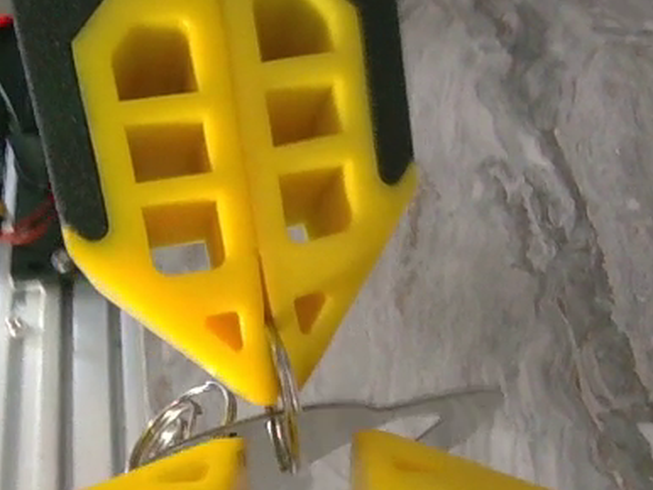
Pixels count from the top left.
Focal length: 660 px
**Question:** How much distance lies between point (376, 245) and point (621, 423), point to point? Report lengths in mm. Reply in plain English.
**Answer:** The distance from point (376, 245) to point (621, 423) is 366 mm.

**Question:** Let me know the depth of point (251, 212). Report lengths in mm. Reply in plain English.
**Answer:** From where the picture was taken, point (251, 212) is about 90 mm away.

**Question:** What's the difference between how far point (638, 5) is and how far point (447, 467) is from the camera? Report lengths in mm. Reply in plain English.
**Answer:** Compared with point (447, 467), point (638, 5) is farther from the lens by 563 mm.

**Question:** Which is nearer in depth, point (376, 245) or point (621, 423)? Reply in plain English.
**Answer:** Between point (376, 245) and point (621, 423), the one closer to the camera is point (376, 245).

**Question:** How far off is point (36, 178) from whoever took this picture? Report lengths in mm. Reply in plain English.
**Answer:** The distance from the camera to point (36, 178) comes out to 442 mm.

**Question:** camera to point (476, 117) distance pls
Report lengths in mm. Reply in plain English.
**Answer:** The range from the camera to point (476, 117) is 540 mm.

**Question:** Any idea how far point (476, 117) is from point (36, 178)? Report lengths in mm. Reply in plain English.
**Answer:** The direct distance between point (476, 117) and point (36, 178) works out to 340 mm.

